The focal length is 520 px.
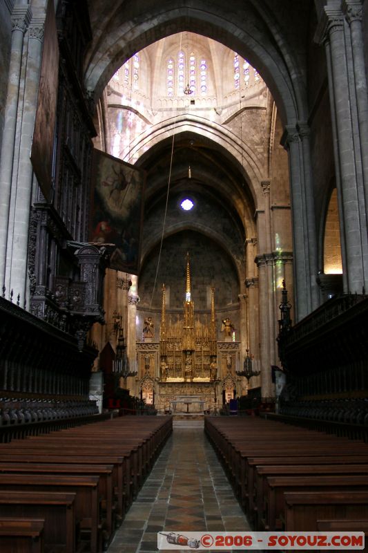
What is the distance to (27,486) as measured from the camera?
315cm

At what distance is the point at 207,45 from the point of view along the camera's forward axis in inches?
1166

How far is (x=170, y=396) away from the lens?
33094 millimetres

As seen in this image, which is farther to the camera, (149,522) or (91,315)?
(91,315)

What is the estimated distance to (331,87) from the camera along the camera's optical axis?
12.1 m

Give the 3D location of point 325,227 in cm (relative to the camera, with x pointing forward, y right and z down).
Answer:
(1602, 433, -149)

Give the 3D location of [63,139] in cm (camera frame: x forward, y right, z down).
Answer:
(1481, -340, -386)

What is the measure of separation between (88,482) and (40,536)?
957mm

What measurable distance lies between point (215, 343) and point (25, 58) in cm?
2530

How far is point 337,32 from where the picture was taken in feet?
39.4

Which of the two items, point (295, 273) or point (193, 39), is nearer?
point (295, 273)

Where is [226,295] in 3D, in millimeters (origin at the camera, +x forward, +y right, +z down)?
(38875, 3129, 1411)

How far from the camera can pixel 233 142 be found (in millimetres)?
27734

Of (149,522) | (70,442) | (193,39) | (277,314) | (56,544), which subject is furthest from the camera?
(193,39)

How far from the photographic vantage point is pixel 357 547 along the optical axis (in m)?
2.16

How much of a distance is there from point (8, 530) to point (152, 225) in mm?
35023

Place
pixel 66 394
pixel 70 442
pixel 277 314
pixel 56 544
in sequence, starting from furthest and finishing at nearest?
pixel 277 314, pixel 66 394, pixel 70 442, pixel 56 544

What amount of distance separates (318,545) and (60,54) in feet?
48.5

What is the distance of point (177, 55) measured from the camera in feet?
98.6

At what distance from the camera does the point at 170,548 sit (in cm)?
336

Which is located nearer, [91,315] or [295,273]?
[91,315]

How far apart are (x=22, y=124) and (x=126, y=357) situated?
1868cm

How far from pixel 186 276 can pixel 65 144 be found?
24.9 metres
